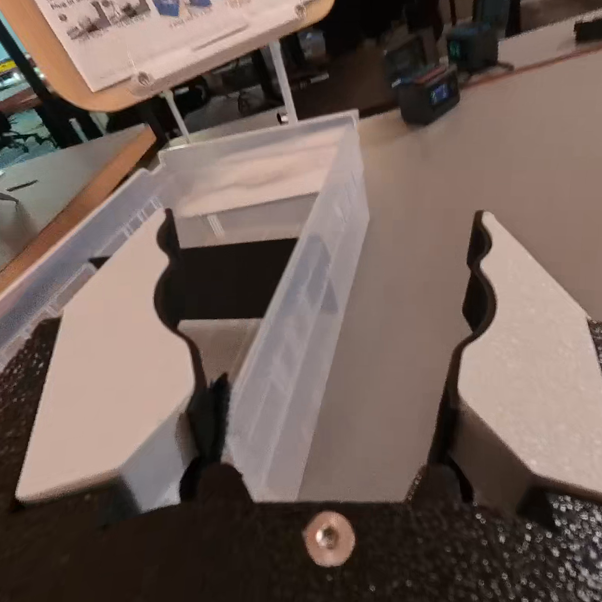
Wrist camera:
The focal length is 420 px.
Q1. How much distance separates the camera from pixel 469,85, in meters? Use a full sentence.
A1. Pixel 469,85 appears at a camera distance of 0.543 meters.

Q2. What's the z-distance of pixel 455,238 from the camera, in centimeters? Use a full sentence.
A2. Pixel 455,238 appears at a camera distance of 33.4 centimeters.

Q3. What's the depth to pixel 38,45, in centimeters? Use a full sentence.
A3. The camera is separated from pixel 38,45 by 37.3 centimeters.

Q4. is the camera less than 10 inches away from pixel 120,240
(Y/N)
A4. N

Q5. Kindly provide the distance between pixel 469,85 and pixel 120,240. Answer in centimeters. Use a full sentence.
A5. The straight-line distance between pixel 469,85 and pixel 120,240 is 49.9 centimeters.

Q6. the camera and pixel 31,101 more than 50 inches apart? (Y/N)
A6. Y

